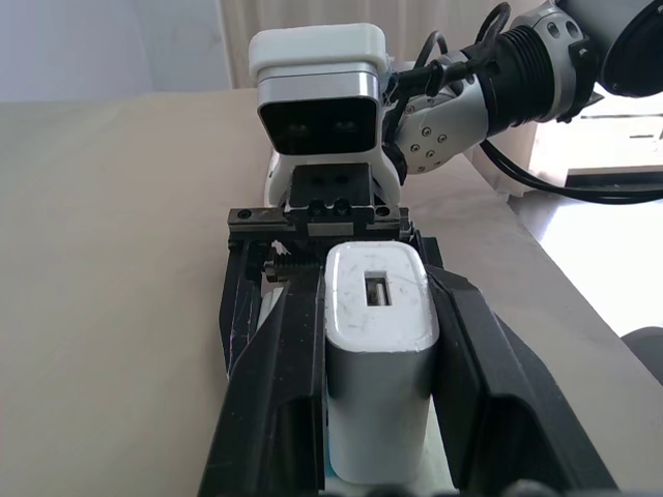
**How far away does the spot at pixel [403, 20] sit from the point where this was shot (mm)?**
1149

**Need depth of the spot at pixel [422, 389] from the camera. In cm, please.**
7.9

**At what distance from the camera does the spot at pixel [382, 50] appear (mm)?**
132

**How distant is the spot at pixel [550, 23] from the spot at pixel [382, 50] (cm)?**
15.7

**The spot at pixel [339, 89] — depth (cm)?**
13.1

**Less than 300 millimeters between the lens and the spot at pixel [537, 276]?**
yes

